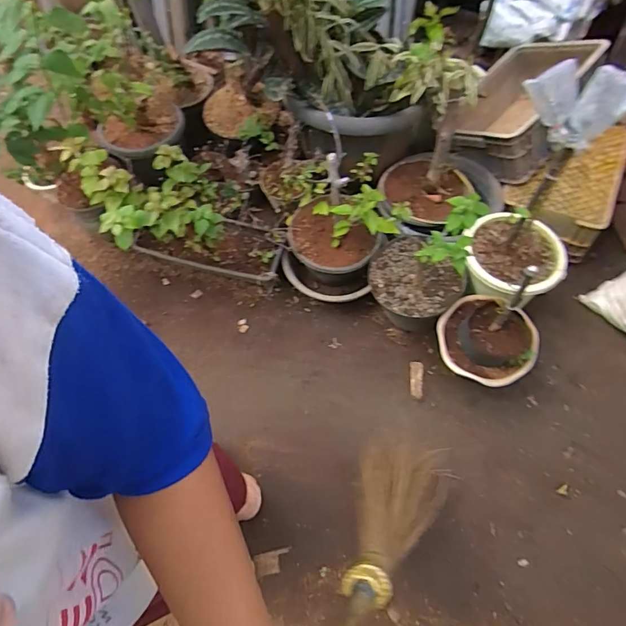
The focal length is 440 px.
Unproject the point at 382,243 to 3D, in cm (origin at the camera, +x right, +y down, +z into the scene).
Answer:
(20.7, -20.4, 128.2)

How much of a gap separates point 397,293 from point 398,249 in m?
0.14

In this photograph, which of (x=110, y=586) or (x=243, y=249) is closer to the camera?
(x=110, y=586)

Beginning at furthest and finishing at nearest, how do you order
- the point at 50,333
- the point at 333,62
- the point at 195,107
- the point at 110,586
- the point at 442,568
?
the point at 195,107
the point at 333,62
the point at 442,568
the point at 110,586
the point at 50,333

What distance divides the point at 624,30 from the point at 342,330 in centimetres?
145.4

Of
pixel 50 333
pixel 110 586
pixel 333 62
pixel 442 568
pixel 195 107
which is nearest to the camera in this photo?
pixel 50 333

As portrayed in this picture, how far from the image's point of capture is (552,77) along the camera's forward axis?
0.89 metres

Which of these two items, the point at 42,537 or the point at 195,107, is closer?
the point at 42,537

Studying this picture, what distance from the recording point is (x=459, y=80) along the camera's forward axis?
116.5 centimetres

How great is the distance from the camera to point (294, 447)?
1266 millimetres

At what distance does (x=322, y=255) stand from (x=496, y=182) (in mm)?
597

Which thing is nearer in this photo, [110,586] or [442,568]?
[110,586]

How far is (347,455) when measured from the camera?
4.027ft

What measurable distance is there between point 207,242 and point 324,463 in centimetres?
71.3

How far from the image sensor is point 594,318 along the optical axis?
4.444 ft

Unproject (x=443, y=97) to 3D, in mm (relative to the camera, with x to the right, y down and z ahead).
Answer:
(327, -538, 1079)

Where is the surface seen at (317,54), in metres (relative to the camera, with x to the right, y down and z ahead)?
(0.012, -0.716, 1.204)

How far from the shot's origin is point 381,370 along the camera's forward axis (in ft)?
4.42

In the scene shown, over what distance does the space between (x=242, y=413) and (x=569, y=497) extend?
0.94m

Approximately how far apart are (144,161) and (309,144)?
0.54 m

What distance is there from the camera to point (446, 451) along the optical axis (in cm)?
120.0

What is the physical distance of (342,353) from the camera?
138.0cm

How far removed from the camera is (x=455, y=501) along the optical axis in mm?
1167
